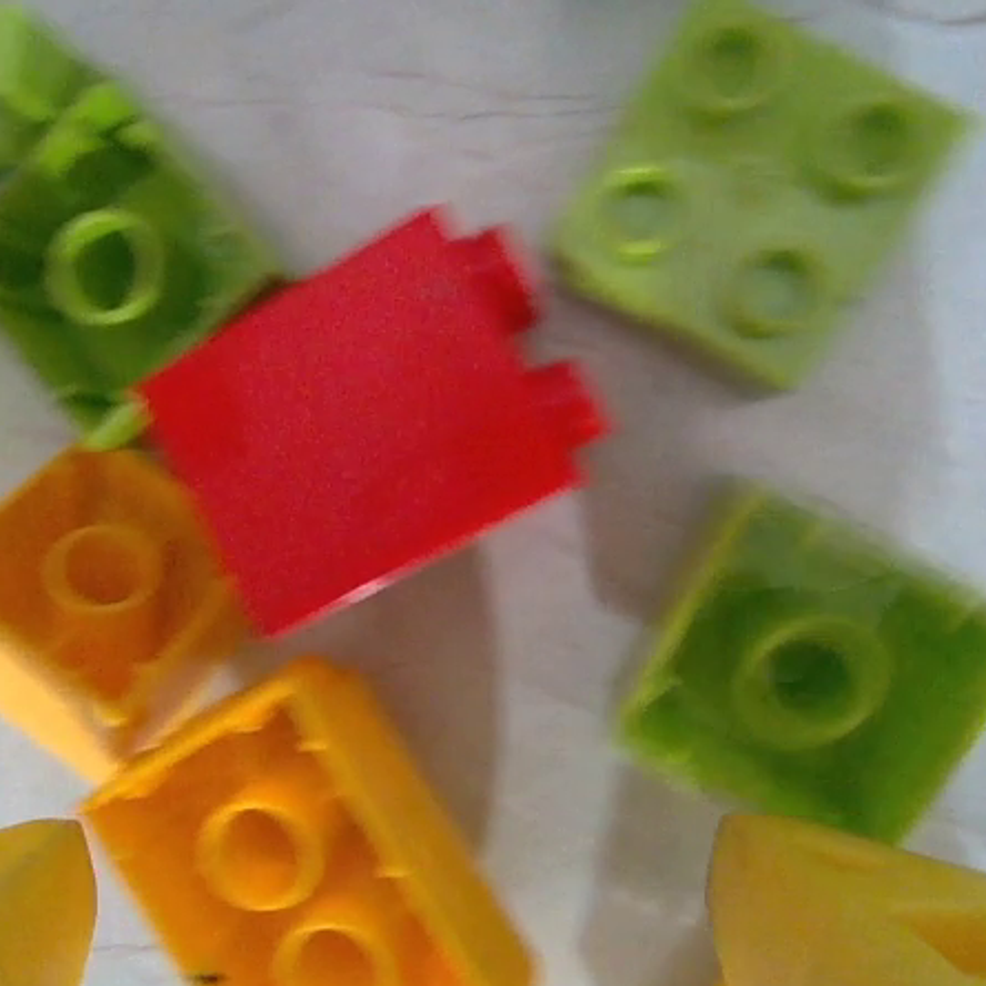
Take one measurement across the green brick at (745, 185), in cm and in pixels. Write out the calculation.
Real size ~ 3.0 cm
Opposite edges: (625, 112), (878, 267)
Size in the image = sqrt((878 - 625)**2 + (267 - 112)**2) = 297 px
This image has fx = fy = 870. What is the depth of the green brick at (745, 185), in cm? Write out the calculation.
Distance from the camera = focal length * real size / size in the image = 870 * 3.0 / 297 = 8.8 cm
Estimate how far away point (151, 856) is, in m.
0.10
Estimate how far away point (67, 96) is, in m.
0.10
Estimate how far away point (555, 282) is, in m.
0.11
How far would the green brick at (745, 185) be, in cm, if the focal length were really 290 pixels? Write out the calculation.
Distance from the camera = focal length * real size / size in the image = 290 * 3.0 / 297 = 2.9 cm
